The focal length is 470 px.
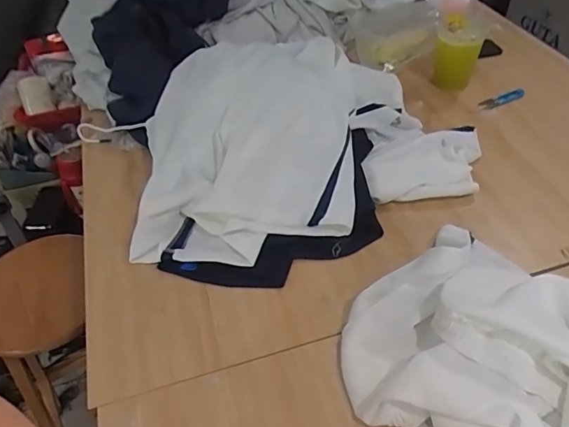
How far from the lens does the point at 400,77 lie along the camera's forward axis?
1.144 m

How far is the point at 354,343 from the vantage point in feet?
2.088

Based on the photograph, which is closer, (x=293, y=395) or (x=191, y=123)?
(x=293, y=395)

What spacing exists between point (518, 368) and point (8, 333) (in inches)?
33.54

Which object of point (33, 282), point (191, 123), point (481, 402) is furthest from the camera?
point (33, 282)

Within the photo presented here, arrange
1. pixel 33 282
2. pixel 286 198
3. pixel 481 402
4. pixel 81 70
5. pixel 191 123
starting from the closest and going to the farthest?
1. pixel 481 402
2. pixel 286 198
3. pixel 191 123
4. pixel 33 282
5. pixel 81 70

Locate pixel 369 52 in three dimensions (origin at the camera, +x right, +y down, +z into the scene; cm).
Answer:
(21.7, -41.0, 120.9)

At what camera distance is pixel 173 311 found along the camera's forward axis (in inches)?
28.13

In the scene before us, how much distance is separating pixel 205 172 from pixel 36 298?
43.6cm

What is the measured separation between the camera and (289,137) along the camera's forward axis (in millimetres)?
790

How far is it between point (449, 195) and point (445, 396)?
0.411 meters

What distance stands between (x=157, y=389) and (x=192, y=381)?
4.5cm

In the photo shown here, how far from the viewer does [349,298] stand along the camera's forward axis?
716 mm

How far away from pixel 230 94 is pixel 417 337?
50.1cm

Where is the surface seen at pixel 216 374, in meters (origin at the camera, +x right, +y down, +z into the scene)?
(-0.091, 0.216, 0.636)

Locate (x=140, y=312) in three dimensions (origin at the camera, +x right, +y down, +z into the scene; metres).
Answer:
(-0.219, 0.150, 0.723)

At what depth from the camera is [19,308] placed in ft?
2.997

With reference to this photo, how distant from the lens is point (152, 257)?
0.773 meters

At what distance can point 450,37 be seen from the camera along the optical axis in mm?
1044

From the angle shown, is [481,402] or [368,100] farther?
[368,100]

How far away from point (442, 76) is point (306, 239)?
54.9 centimetres

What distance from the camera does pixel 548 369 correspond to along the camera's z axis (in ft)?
1.891

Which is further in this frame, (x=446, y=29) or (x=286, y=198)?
(x=446, y=29)
